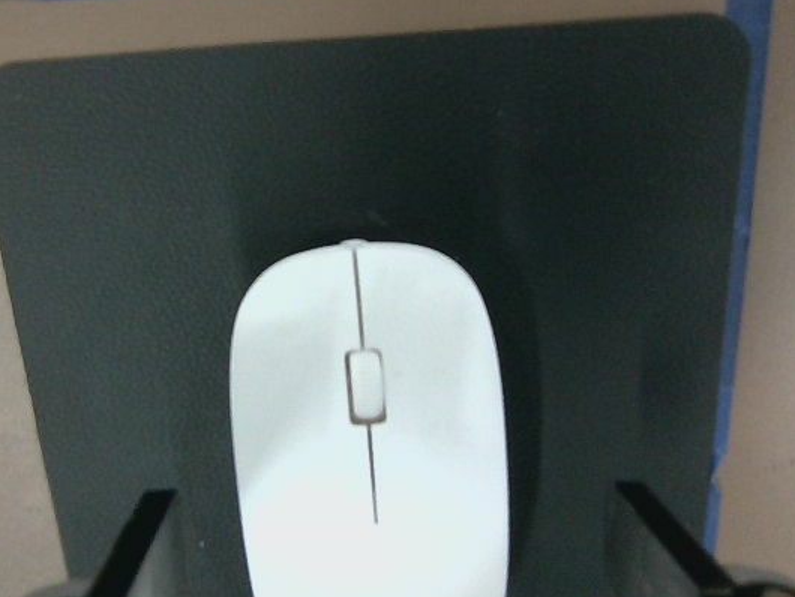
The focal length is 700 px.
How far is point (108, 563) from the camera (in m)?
0.116
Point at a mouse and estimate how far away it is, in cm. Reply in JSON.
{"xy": [366, 384], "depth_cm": 13.9}
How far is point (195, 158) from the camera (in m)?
0.150
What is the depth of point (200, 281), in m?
0.157
